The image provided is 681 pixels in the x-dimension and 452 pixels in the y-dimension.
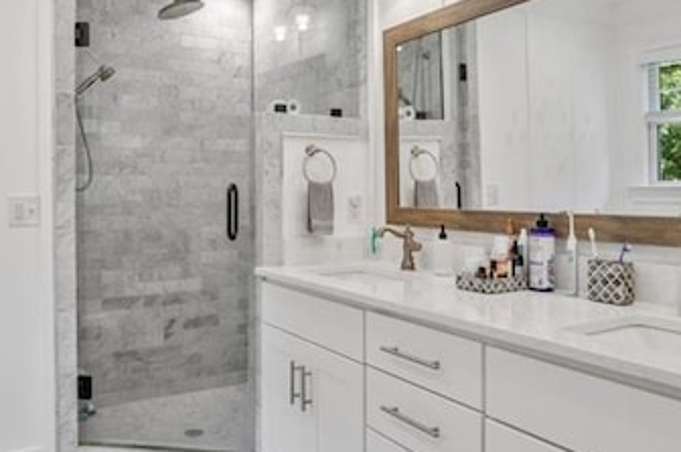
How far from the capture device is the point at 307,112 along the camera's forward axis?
2.63 meters

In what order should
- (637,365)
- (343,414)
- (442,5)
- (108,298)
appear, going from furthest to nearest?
(108,298)
(442,5)
(343,414)
(637,365)

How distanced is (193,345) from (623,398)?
2.75 meters

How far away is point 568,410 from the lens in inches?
51.0

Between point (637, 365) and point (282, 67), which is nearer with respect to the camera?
point (637, 365)

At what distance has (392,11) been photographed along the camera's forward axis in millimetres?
2560

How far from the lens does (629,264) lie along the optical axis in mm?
1737

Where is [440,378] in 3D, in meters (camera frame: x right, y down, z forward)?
(0.25, 0.38, 1.59)

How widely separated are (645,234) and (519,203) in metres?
0.44

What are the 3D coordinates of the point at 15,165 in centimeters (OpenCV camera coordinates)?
(-135, -25, 234)

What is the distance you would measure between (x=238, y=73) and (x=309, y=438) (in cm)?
226

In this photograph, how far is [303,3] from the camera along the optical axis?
277cm

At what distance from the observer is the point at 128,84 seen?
10.9ft

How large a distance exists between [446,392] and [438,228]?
0.93 metres

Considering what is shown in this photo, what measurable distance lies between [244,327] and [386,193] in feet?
4.12

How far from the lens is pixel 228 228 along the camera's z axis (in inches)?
133

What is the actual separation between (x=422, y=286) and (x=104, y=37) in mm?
2377

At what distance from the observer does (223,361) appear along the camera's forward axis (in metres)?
3.50

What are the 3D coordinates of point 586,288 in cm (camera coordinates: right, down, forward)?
(71, 18, 185)

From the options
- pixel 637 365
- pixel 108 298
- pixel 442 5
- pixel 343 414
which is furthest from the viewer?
pixel 108 298

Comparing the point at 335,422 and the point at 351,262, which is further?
the point at 351,262

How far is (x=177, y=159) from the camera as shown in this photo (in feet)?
11.4

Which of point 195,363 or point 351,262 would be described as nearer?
point 351,262
